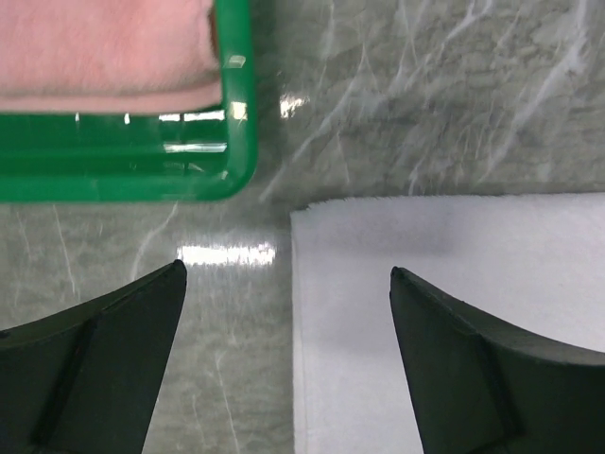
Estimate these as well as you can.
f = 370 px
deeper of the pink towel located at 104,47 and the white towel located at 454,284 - The white towel
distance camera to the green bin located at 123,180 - 14.5 cm
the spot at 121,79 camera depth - 16.6 cm
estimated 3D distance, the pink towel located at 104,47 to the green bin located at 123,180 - 6.5 cm
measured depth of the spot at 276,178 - 20.6 cm
